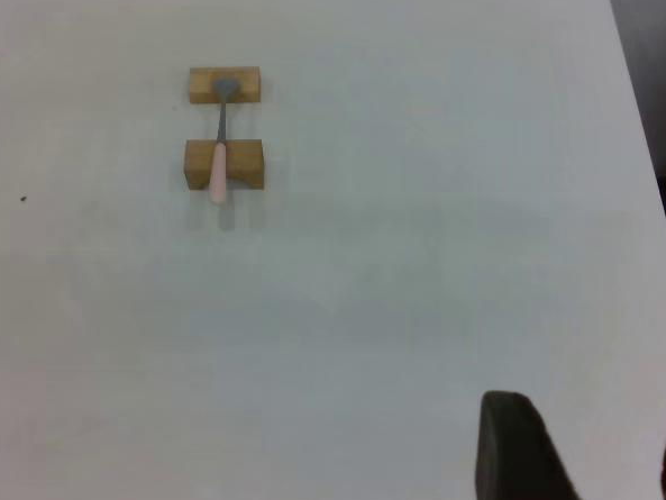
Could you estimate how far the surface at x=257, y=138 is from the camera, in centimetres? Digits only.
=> 62.3
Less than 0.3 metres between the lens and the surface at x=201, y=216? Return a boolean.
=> False
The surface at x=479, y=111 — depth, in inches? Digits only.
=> 25.6
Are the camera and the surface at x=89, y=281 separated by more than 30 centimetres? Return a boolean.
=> True
